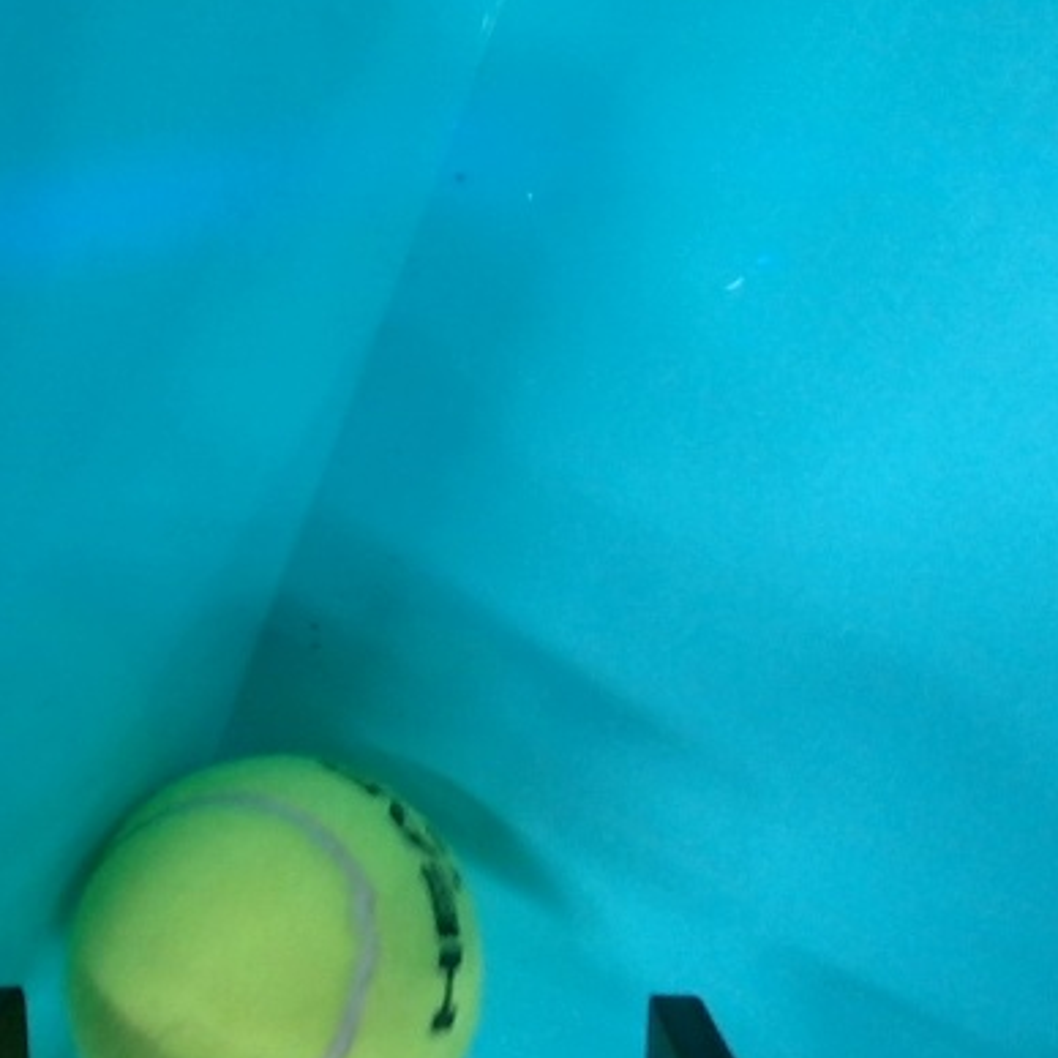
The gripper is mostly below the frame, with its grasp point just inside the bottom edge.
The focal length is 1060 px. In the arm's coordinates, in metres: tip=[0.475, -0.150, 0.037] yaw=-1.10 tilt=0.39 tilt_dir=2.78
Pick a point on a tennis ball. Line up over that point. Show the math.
Tennis ball: at (274, 936)
Spot straight below the gripper: (346, 1018)
Gap right in the image ~ -0.005 m
Gap up in the image ~ 0.023 m
Image right, in the arm's axes = (cos(yaw), sin(yaw)) = (cos(-1.10), sin(-1.10)) = (0.454, -0.891)
Image up, in the arm's axes = (-sin(yaw), cos(yaw)) = (0.891, 0.454)
Move = gap right * image right + gap up * image up = -0.005 * (0.454, -0.891) + 0.023 * (0.891, 0.454) = (0.018, 0.015) m
New position = tip + move = (0.475, -0.150) + (0.018, 0.015) = (0.493, -0.135) m
Length of the move = sqrt(0.018**2 + 0.015**2) = 0.023 m
Lined up to begin with (within 0.02 m)? 0.023 >= 0.02, so no
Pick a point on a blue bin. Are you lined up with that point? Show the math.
Blue bin: at (685, 424)
Spot straight below the gripper: (346, 1018)
Gap right in the image ~ 0.043 m
Gap up in the image ~ 0.087 m
Image right, in the arm's axes = (cos(yaw), sin(yaw)) = (cos(-1.10), sin(-1.10)) = (0.454, -0.891)
Image up, in the arm's axes = (-sin(yaw), cos(yaw)) = (0.891, 0.454)
Move = gap right * image right + gap up * image up = 0.043 * (0.454, -0.891) + 0.087 * (0.891, 0.454) = (0.097, 0.001) m
New position = tip + move = (0.475, -0.150) + (0.097, 0.001) = (0.572, -0.149) m
Length of the move = sqrt(0.097**2 + 0.001**2) = 0.097 m
Lined up (within 0.02 m)? 0.097 >= 0.02, so no
